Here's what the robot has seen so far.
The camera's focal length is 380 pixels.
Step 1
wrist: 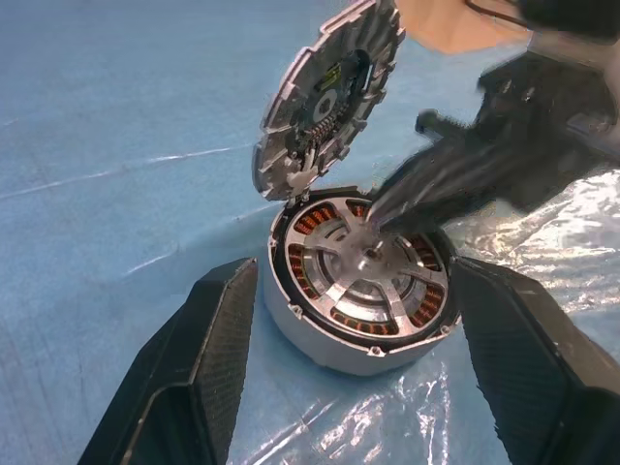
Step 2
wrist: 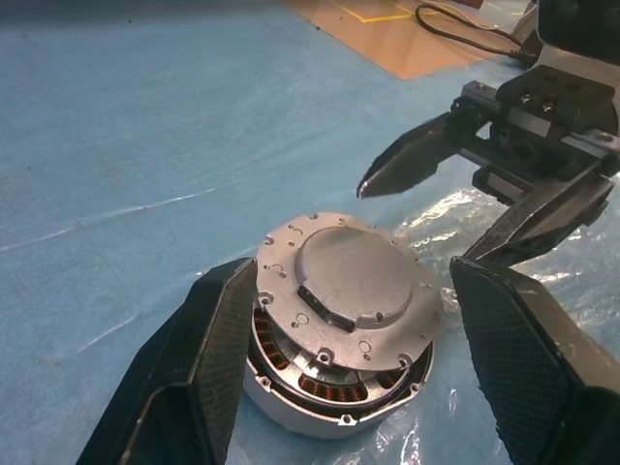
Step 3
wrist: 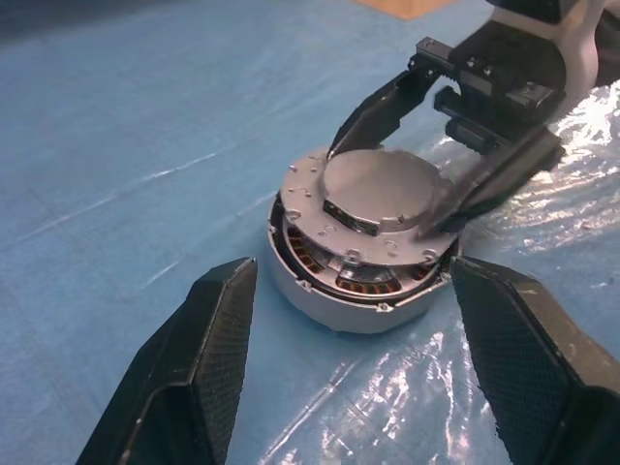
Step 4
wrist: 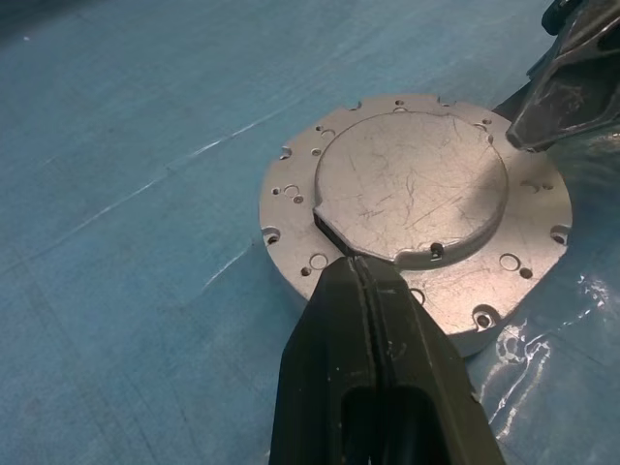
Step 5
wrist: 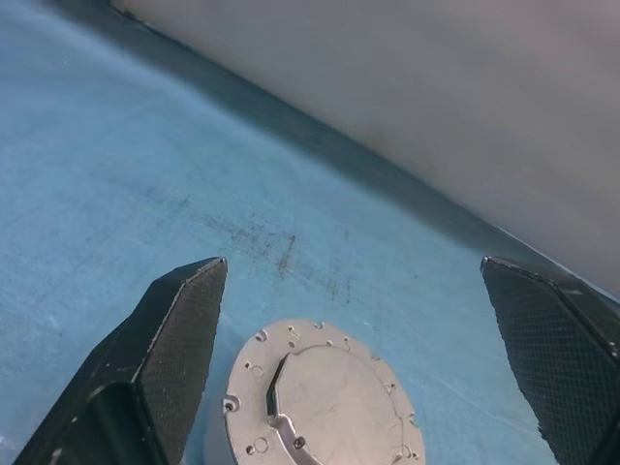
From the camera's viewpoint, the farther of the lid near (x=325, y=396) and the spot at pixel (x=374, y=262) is the spot at pixel (x=374, y=262).
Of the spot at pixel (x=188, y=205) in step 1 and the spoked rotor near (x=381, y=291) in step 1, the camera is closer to the spoked rotor near (x=381, y=291) in step 1.
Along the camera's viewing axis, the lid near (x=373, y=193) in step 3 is 16.8 centimetres out.
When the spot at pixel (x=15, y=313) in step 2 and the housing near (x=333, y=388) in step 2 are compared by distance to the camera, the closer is the housing near (x=333, y=388) in step 2.
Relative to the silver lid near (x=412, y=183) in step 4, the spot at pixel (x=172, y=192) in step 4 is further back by 6.7 centimetres.
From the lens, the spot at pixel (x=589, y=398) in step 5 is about 6.5 centimetres away.
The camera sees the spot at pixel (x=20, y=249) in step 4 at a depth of 17.7 centimetres.
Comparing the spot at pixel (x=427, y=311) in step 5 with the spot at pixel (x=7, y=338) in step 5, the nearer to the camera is the spot at pixel (x=7, y=338) in step 5.
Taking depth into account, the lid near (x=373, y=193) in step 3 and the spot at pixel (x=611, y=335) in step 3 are 14.8 centimetres apart.
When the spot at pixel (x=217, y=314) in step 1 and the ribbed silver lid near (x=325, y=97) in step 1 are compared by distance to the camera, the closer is the spot at pixel (x=217, y=314) in step 1.
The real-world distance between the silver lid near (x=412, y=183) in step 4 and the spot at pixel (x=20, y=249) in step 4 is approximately 18.0 centimetres.
